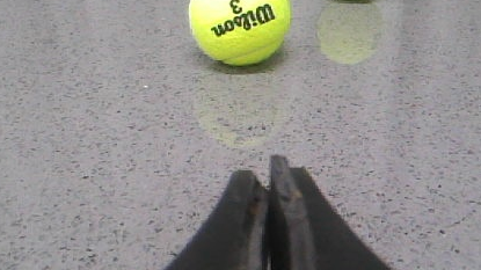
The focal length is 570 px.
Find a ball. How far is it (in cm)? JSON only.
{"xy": [238, 7], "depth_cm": 35.0}
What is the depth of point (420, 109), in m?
0.33
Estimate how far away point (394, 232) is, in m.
0.23
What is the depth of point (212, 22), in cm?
35.2
